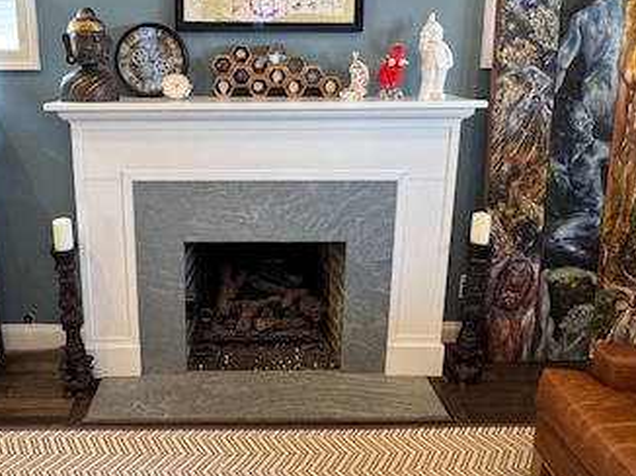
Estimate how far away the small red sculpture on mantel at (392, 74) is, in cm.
240.0
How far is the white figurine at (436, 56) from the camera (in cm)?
239.5
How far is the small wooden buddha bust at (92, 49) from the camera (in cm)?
229.3
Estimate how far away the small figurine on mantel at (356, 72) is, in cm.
241.0
